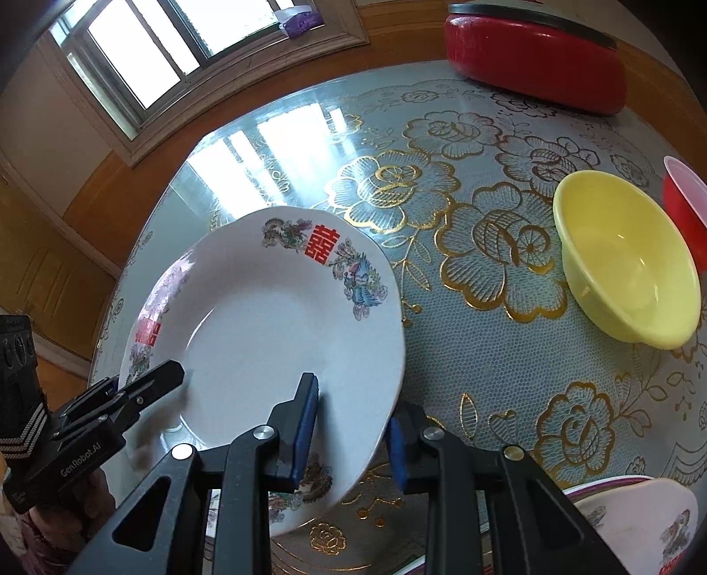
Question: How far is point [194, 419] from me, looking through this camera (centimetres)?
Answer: 14.4

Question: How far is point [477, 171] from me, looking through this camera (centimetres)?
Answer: 18.6

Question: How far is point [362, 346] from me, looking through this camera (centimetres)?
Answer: 11.8

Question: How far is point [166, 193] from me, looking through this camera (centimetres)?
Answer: 40.4

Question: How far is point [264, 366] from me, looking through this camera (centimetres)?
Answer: 14.9

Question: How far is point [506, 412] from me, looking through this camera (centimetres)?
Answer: 11.0

